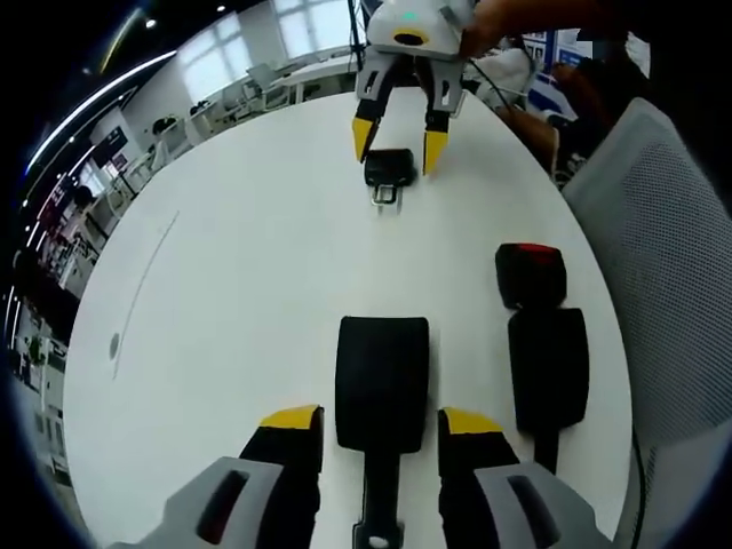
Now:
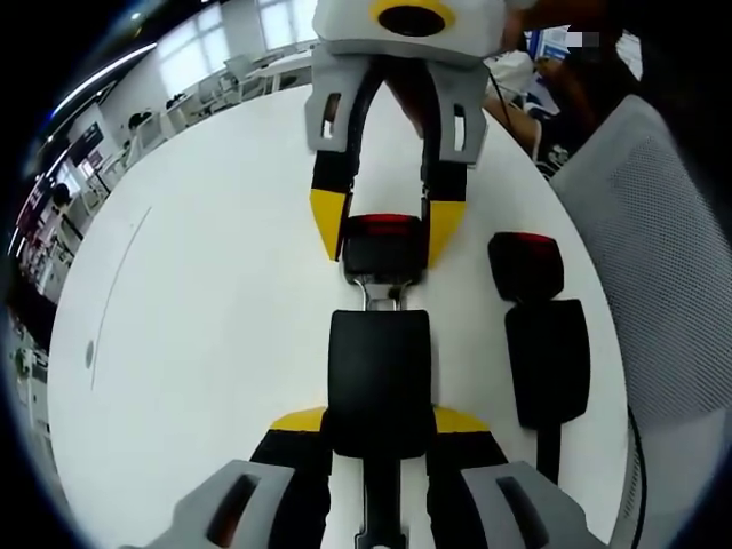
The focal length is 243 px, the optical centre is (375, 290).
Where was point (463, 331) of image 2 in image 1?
[467, 336]
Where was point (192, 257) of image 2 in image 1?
[218, 259]
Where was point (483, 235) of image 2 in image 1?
[490, 244]
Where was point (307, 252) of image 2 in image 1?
[325, 258]
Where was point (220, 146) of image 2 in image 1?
[245, 155]
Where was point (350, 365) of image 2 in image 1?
[356, 360]
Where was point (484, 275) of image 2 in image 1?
[490, 283]
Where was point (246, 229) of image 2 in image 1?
[269, 235]
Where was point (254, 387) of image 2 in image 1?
[269, 378]
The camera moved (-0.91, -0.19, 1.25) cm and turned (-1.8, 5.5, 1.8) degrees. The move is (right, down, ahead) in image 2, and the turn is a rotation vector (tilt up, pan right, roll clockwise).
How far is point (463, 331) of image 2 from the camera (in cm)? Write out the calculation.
Match in image 1: (467, 336)
Lens distortion: small
Without the rotation = (467, 336) rotated by (1.8, -5.5, -1.8) degrees = (442, 324)
Parallax in x = 442 − 463 = -21 px
Pixels from centre = 442 − 375 = 67 px
Depth = (focal length × move right − pixels from centre × move ahead) ÷ parallax = (243 × (-0.91) − 67 × 1.25) ÷ (-21) = (-221.13 − 83.75) ÷ (-21) = -304.88 ÷ (-21) = 14.5 cm
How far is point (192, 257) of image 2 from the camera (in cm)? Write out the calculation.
Match in image 1: (218, 259)
Lens distortion: too large to triangulate
Depth by eye ≈ 18.1 cm
